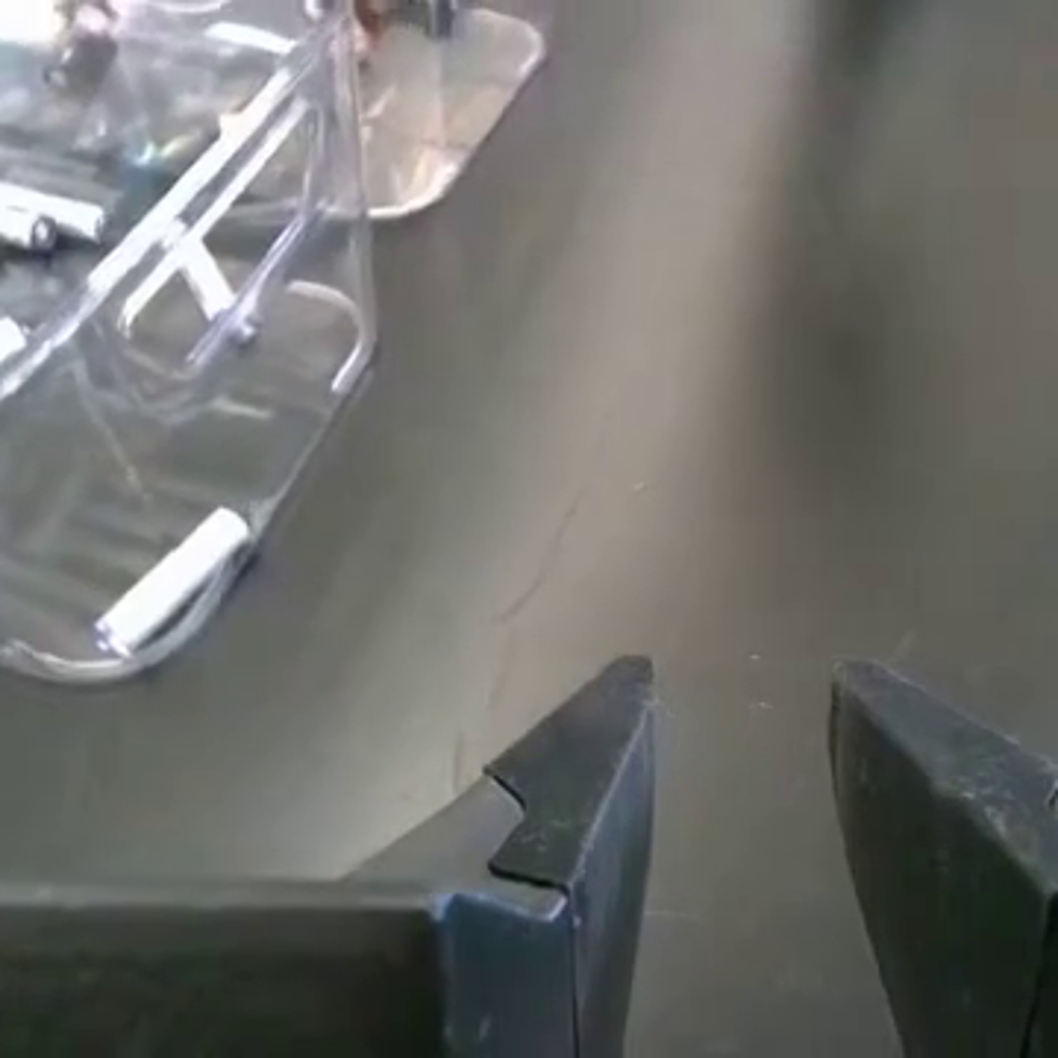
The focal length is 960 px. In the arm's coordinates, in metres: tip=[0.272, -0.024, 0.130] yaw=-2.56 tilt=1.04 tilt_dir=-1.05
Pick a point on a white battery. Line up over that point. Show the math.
White battery: at (195, 559)
Where the gripper would land: (642, 991)
Error right in the image ≈ -0.119 m
Error up in the image ≈ 0.098 m
Image right, in the arm's axes = (cos(yaw), sin(yaw)) = (cos(-2.56), sin(-2.56)) = (-0.836, -0.549)
Image up, in the arm's axes = (-sin(yaw), cos(yaw)) = (0.549, -0.836)
Move = error right × image right + error up × image up = -0.119 × (-0.836, -0.549) + 0.098 × (0.549, -0.836) = (0.153, -0.017) m
Target = tip + move = (0.272, -0.024) + (0.153, -0.017) = (0.425, -0.041) m
Length of the move = √(0.153² + (-0.017)²) = 0.154 m
Lined up already (within 0.02 m)? 0.154 ≥ 0.02, so no
